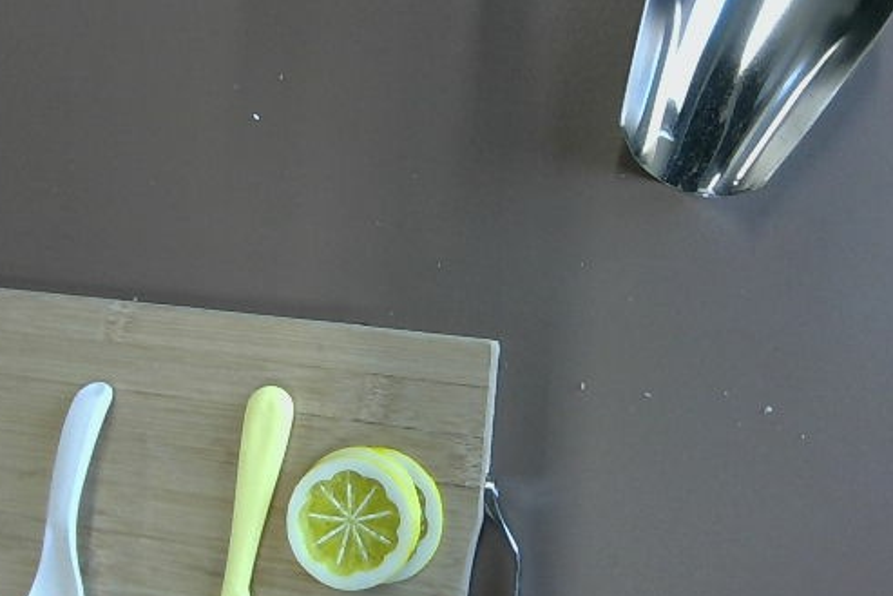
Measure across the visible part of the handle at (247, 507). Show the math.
Physical size ≈ 9.0 cm
Opposite edges: (230, 584), (275, 388)
Apparent size = √((275 - 230)² + (584 - 388)²) = 201 px
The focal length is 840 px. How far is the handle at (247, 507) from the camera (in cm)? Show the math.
Distance from the camera = focal length · physical size / apparent size = 840 · 9.0 / 201 = 37.6 cm
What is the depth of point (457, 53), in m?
0.400
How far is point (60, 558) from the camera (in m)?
0.386
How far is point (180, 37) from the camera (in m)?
0.427
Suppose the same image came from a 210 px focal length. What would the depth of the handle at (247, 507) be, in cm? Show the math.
Distance from the camera = focal length · physical size / apparent size = 210 · 9.0 / 201 = 9.4 cm
